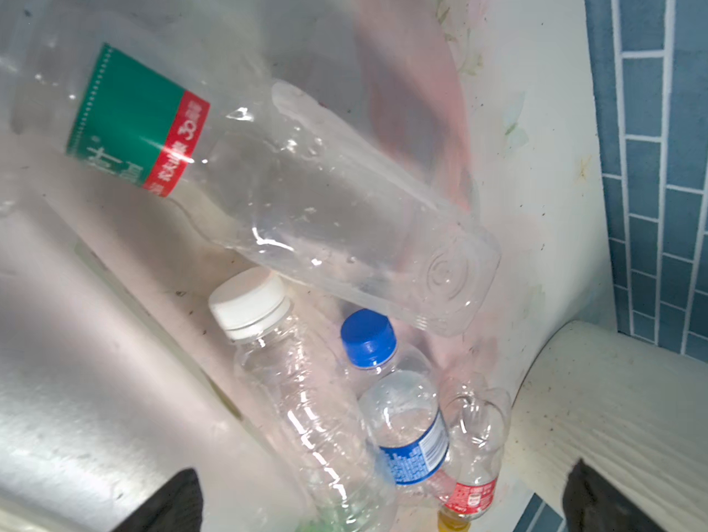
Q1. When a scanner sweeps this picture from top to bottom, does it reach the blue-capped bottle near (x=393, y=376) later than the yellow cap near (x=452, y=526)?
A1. no

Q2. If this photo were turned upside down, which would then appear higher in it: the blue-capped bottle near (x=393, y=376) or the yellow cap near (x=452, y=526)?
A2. the yellow cap

